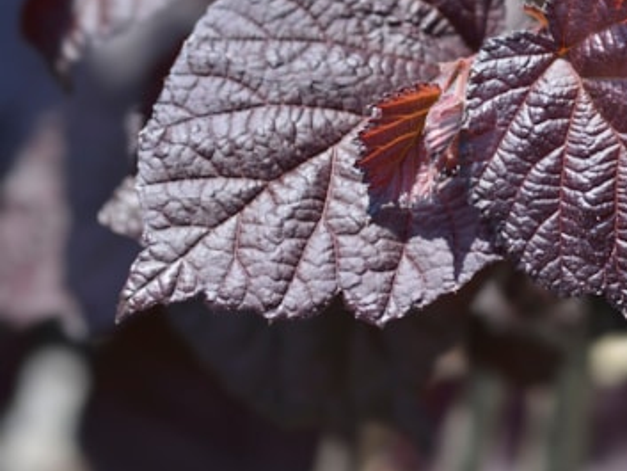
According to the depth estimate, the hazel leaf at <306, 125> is 29cm from the camera.
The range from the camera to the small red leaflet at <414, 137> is 29cm.
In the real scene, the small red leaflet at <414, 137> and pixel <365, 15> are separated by 2cm, point to point.
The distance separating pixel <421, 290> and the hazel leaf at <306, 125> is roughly 3cm.
